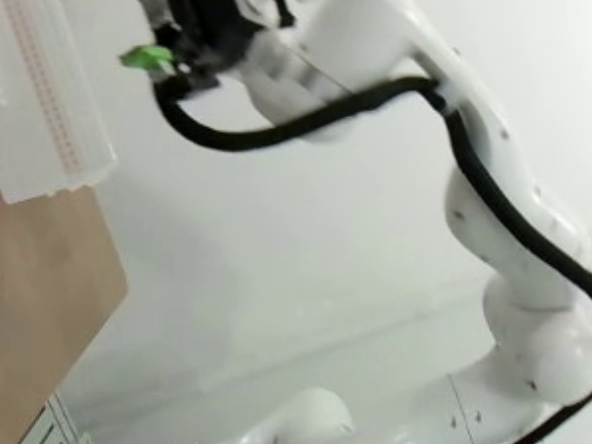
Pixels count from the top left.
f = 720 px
Checking: how far is the spot at 123,437 from my camera right now?
A) 3.41 metres B) 1.88 metres
B) 1.88 metres

what depth is the spot at 425,200 at
A) 1.74 metres B) 1.16 metres
A) 1.74 metres

distance camera the spot at 273,350
A) 1.83 metres B) 2.80 metres
A) 1.83 metres

Along the viewing direction, how far away is the spot at 527,30?
A) 1.60 metres B) 0.87 metres
A) 1.60 metres

What distance is the spot at 338,212 from the camera at?
A) 3.67 metres B) 1.75 metres C) 0.83 metres D) 7.73 metres
B) 1.75 metres

From the camera, how far is the spot at 147,381?
A) 1.85 metres B) 2.65 metres C) 1.28 metres D) 3.81 metres
A) 1.85 metres

What's the range from the camera to the spot at 296,371?
A) 0.49 metres B) 1.84 metres C) 0.76 metres D) 1.19 metres
B) 1.84 metres

